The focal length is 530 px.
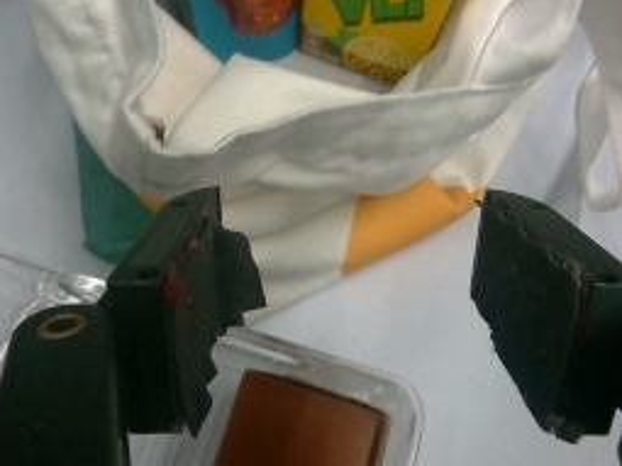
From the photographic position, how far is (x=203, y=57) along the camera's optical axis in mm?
192

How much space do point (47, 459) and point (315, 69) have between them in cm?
25.2

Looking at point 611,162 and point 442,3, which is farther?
point 611,162

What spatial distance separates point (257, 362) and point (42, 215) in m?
0.134

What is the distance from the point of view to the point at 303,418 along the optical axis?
0.530 ft

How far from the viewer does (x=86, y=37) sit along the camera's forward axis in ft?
0.482

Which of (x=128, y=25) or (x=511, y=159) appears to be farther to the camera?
(x=511, y=159)

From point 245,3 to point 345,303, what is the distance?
0.457 feet

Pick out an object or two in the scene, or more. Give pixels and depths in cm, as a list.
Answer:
- brown block (298, 442): 15.9 cm

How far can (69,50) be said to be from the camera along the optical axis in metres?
0.150

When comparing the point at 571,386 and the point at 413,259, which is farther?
the point at 413,259

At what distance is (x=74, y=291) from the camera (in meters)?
0.229

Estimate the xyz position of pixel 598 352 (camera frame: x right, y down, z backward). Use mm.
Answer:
(40, 17, -75)

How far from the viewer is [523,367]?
0.286 ft

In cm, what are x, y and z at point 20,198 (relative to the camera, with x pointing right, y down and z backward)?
(-13.4, -1.6, -24.1)

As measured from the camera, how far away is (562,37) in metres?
0.163

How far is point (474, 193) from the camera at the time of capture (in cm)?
25.2

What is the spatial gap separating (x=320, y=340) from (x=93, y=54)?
0.145m
